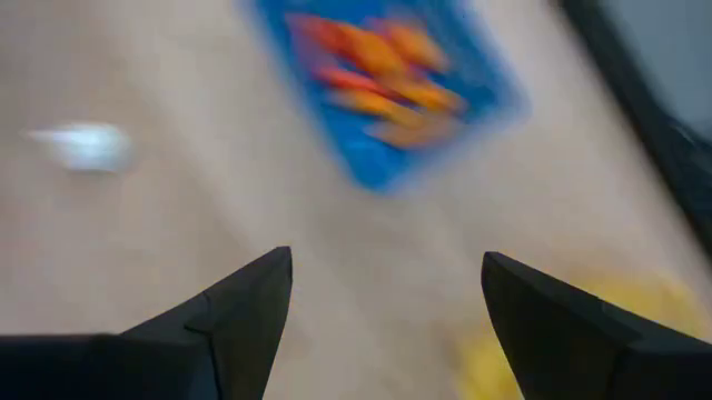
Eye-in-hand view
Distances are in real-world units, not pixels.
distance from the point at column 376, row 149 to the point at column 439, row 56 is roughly 8.1 centimeters
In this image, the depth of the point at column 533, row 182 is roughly 27.8 centimeters.
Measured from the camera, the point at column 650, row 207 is 27.8 centimeters away.
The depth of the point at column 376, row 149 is 26.7 centimeters.
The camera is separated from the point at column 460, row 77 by 26.2 centimeters.
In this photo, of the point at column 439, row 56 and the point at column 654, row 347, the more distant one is the point at column 439, row 56.
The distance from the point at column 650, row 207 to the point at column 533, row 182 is 9.3 centimeters.
